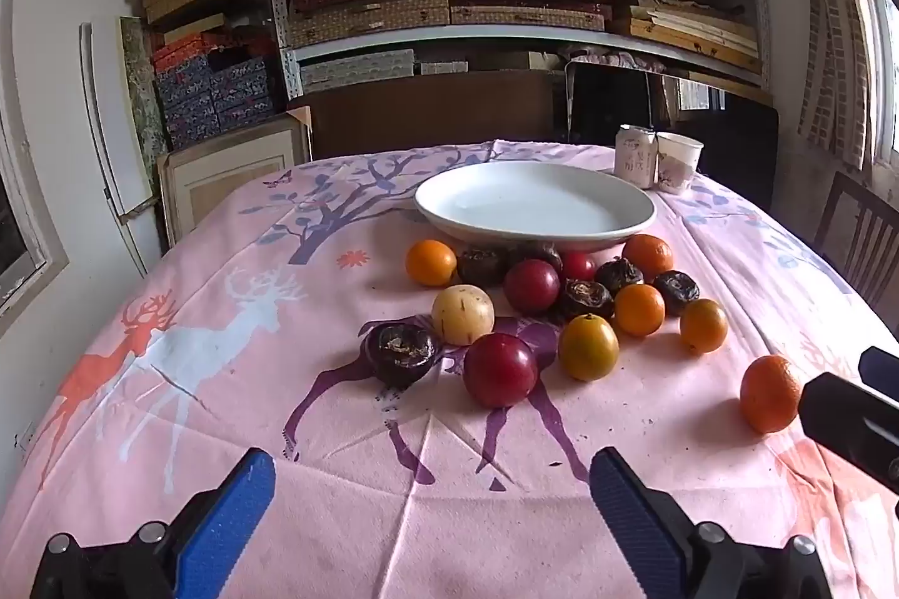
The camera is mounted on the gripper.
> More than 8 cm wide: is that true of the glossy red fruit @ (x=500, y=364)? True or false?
False.
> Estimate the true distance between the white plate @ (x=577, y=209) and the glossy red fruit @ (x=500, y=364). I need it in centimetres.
Approx. 29.3 cm.
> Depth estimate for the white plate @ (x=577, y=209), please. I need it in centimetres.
Approx. 39.9 cm.
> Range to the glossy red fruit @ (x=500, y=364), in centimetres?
Approx. 19.5 cm.
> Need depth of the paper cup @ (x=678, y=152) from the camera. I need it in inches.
Approx. 16.0 in.
